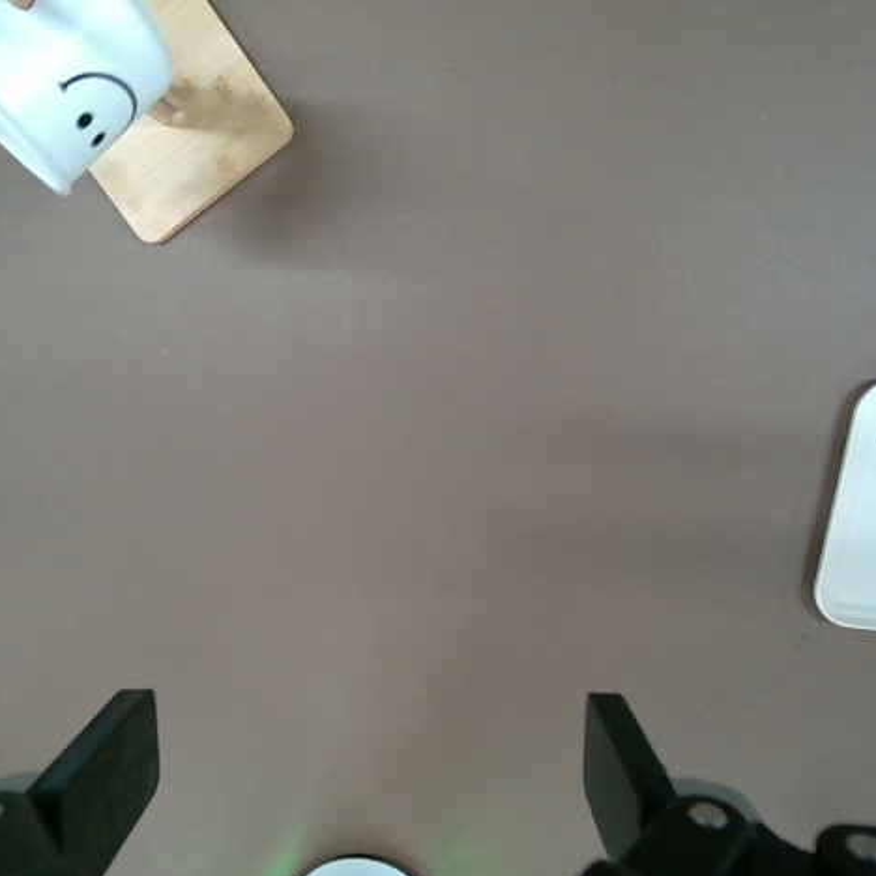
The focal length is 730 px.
if the hand moves 7.3 cm straight ahead, does it still fall short of the cup near (57,75)
(yes/no) Yes.
Which way should you move, and how far in each direction, so you point directly at the cup near (57,75) in centimeters? 15.4 left and 22.1 up
